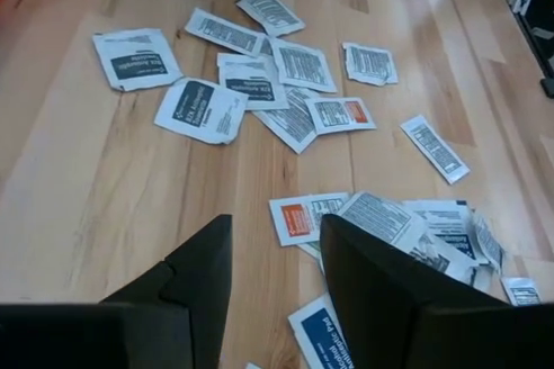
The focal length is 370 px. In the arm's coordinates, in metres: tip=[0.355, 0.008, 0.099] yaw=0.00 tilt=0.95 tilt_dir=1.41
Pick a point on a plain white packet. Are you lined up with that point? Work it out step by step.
Plain white packet: at (134, 52)
Spot straight below the gripper: (221, 313)
Offset right in the picture ≈ -0.075 m
Offset up in the picture ≈ 0.178 m
Picture right, in the arm's axes = (cos(yaw), sin(yaw)) = (cos(0.00), sin(0.00)) = (1.000, 0.000)
Picture up, in the arm's axes = (-sin(yaw), cos(yaw)) = (0.000, 1.000)
Move = offset right × picture right + offset up × picture up = -0.075 × (1.000, 0.000) + 0.178 × (0.000, 1.000) = (-0.075, 0.178) m
Target = tip + move = (0.355, 0.008) + (-0.075, 0.178) = (0.280, 0.186) m
Length of the move = √((-0.075)² + 0.178²) = 0.193 m
Lined up (within 0.02 m)? 0.193 ≥ 0.02, so no
